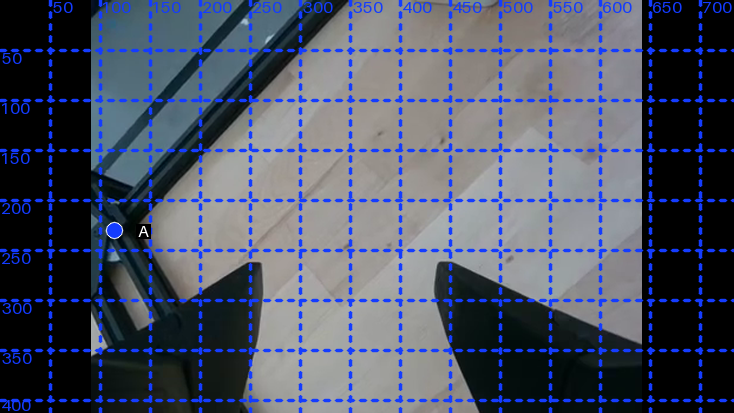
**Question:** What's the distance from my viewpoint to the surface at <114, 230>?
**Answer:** 0.368 m.

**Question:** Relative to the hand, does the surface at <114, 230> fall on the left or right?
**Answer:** Left.

